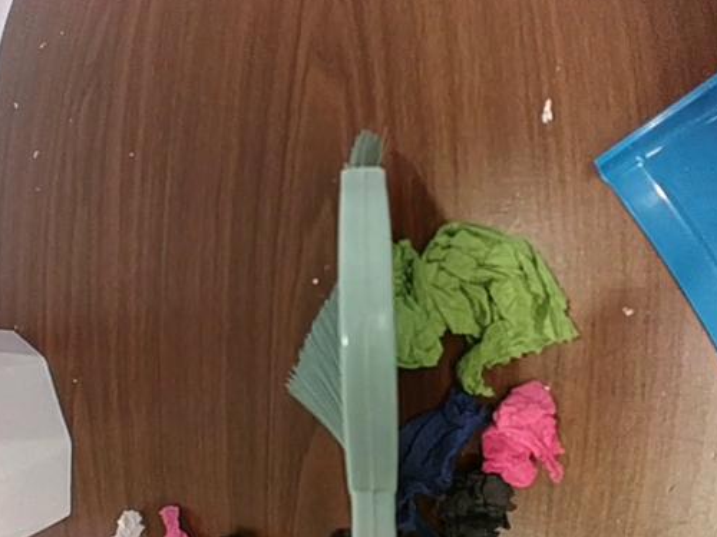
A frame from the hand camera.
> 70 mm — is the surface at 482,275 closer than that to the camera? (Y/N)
N
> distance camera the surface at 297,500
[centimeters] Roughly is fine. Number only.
20
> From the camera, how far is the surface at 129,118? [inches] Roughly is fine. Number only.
10
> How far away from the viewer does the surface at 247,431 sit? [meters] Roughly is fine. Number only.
0.21
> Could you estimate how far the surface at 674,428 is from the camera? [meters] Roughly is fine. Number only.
0.13
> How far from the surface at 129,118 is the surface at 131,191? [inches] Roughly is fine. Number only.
2
